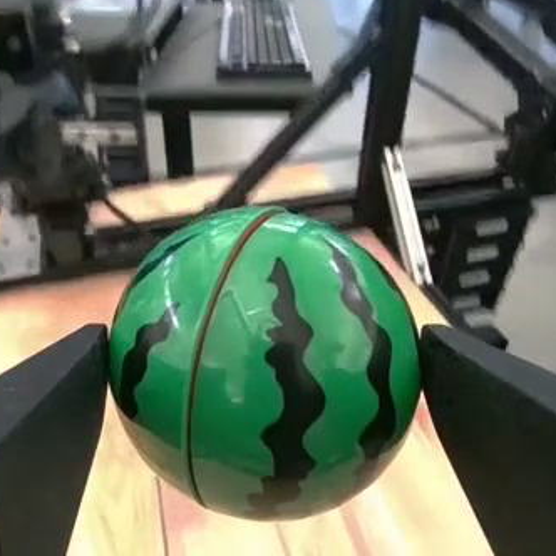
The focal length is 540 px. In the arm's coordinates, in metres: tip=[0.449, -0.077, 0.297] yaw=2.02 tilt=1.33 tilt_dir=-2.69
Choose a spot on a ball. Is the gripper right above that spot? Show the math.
Ball: pixel (265, 364)
Where the gripper would land: (272, 353)
Offset right in the image ≈ -0.002 m
Offset up in the image ≈ -0.019 m
Image right, in the arm's axes = (cos(yaw), sin(yaw)) = (cos(2.02), sin(2.02)) = (-0.434, 0.901)
Image up, in the arm's axes = (-sin(yaw), cos(yaw)) = (-0.901, -0.434)
Move = offset right × image right + offset up × image up = -0.002 × (-0.434, 0.901) + (-0.019) × (-0.901, -0.434) = (0.018, 0.006) m
Target = tip + move = (0.449, -0.077) + (0.018, 0.006) = (0.467, -0.071) m
Length of the move = √(0.018² + 0.006²) = 0.019 m
Lined up (within 0.02 m)? 0.019 < 0.02, so yes
